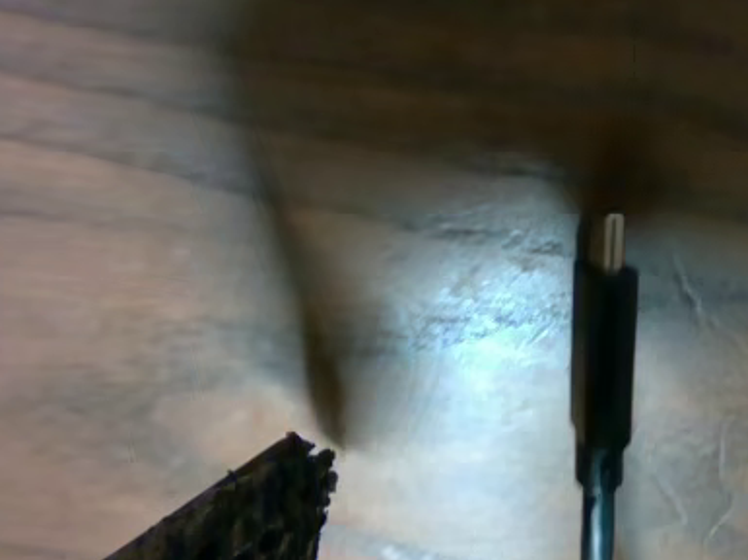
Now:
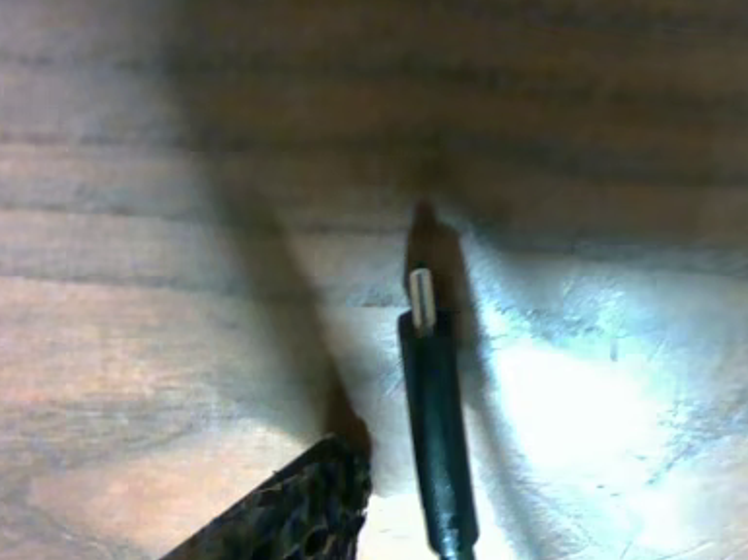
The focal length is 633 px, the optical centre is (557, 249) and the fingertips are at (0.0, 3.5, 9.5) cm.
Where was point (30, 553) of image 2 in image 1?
[134, 474]
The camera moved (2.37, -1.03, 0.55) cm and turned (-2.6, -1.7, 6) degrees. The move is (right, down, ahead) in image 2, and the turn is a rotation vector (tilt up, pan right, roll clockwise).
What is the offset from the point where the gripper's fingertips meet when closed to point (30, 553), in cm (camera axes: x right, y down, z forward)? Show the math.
Match in image 1: (134, 474)
Lens distortion: small
With the camera's turn undone = (134, 474) rotated by (2.6, 1.7, -6) degrees = (190, 479)
Shift in x = 190 - 30 = 160 px
Pixels from centre = 190 - 557 = -367 px
Depth = (focal length * move right - pixels from centre * move ahead) / shift = (633 * 2.37 - (-367) * 0.55) / 160 = (1500.21 - (-201.85)) / 160 = 1702.06 / 160 = 10.6 cm
Right of the camera = (x - centre x) * depth / focal length = (30 - 557) * 10.6 / 633 = -8.8 cm
Down from the camera = (y - centre y) * depth / focal length = (553 - 249) * 10.6 / 633 = 5.1 cm
Offset = (right, down, depth) - fingertips = (-8.8, 5.1, 10.6) - (0.0, 3.5, 9.5) = (-8.8, 1.6, 1.1) cm
Between the fingers? no
